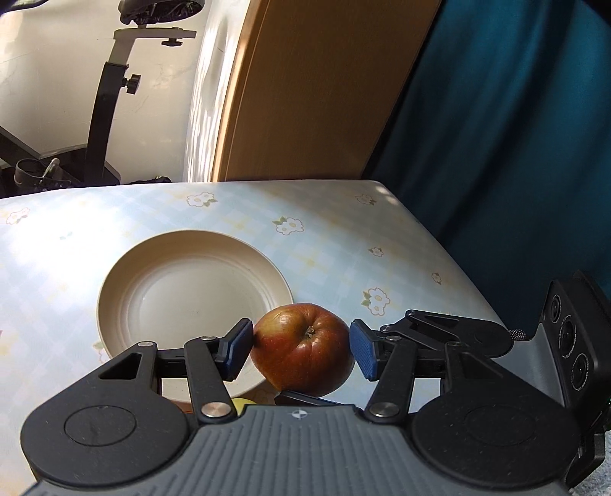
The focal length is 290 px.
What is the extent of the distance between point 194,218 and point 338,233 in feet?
0.697

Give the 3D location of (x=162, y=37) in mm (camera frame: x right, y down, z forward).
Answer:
(-319, -511, 449)

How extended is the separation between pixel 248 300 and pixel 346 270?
0.483ft

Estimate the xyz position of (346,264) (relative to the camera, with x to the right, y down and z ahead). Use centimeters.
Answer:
(6.2, 0.8, 38.7)

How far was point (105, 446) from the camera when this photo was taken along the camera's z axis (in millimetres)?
40

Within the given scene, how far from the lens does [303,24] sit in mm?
315

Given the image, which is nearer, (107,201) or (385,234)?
(107,201)

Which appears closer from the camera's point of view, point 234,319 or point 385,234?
point 234,319

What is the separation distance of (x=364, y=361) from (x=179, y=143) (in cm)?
109.8

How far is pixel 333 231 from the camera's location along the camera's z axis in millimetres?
432

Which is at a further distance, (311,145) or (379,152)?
(379,152)

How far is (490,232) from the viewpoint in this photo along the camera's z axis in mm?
466

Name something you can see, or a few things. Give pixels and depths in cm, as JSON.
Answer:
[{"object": "red apple", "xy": [305, 349], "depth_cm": 13.8}, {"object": "table", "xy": [343, 237], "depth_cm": 42.9}, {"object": "empty plate", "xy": [126, 282], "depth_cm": 24.9}]

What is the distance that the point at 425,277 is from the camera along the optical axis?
1.381ft

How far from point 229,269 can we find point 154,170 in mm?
917

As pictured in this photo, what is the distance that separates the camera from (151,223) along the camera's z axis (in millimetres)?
336

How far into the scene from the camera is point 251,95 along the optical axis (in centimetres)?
38.3

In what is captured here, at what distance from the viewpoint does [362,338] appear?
0.120 m
